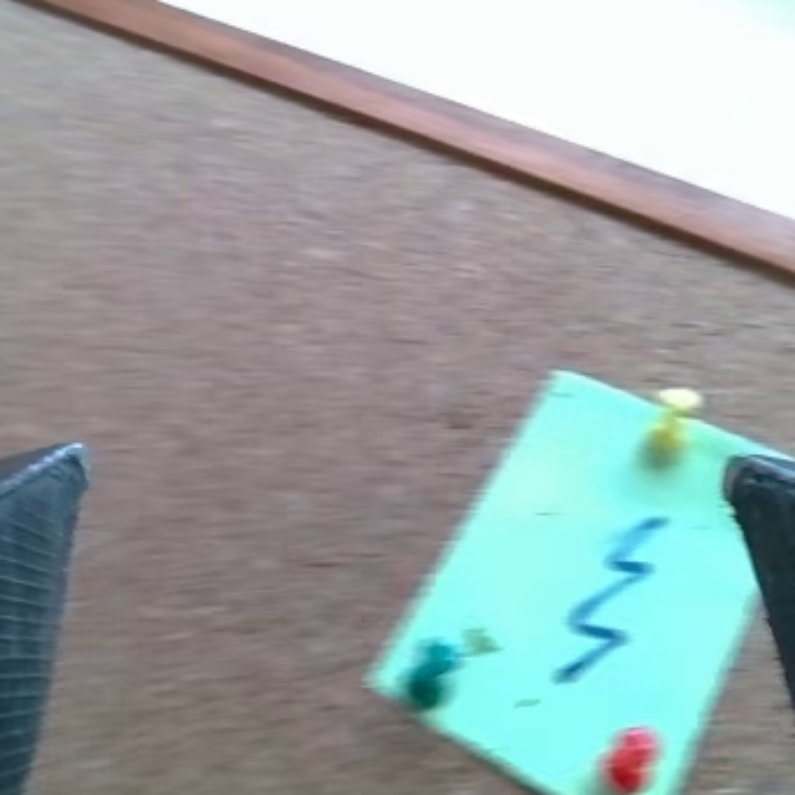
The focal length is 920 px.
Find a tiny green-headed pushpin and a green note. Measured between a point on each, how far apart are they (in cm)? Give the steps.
Tiny green-headed pushpin: pixel (439, 656), depth ≈ 15.9 cm
Green note: pixel (591, 593), depth ≈ 16.4 cm
Offset across the image ≈ 3.0 cm
Depth offset = 16.4 - 15.9 = 0.5 cm
Total distance = sqrt(offset across the image^2 + depth offset^2) = sqrt(3.0^2 + 0.5^2) = 3.0 cm
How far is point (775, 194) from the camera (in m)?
0.235
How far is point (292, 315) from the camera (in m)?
0.208
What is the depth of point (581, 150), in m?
0.234
